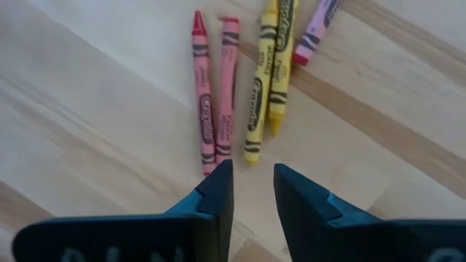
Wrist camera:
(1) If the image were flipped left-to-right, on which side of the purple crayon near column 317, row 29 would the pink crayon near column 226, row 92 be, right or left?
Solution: right
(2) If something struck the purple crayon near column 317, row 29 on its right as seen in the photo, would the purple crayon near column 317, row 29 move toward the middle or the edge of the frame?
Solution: the middle
